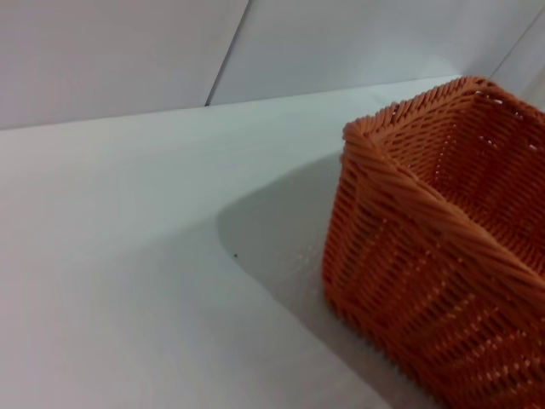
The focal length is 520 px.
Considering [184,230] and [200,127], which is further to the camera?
[200,127]

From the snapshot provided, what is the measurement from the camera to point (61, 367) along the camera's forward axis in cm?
19.6

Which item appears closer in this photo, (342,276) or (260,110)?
(342,276)

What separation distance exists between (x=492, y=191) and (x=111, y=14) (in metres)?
0.327

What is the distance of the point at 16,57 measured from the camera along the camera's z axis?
0.258m

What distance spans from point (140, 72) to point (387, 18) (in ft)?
0.963

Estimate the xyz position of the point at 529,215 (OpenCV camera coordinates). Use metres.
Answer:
(0.215, 0.007, 0.429)

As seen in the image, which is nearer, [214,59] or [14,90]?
[14,90]

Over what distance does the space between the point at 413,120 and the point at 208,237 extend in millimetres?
149

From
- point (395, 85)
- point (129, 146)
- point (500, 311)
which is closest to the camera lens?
point (500, 311)

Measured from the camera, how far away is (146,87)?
0.338m

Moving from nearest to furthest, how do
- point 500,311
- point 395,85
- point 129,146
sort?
point 500,311, point 129,146, point 395,85

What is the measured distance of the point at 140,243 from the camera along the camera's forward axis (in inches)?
10.29

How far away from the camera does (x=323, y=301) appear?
0.287 meters

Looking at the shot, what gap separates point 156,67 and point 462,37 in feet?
1.715

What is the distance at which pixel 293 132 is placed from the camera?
430 mm

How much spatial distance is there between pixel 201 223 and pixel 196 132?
3.75 inches

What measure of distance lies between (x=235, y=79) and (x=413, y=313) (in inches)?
9.41

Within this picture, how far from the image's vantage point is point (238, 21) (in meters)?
0.359

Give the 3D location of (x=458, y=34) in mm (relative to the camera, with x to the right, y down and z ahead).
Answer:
(252, -227, 689)

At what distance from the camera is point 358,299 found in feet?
0.854

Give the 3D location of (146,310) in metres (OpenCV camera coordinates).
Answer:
(-0.053, 0.046, 0.232)

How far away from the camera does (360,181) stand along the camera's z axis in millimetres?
227
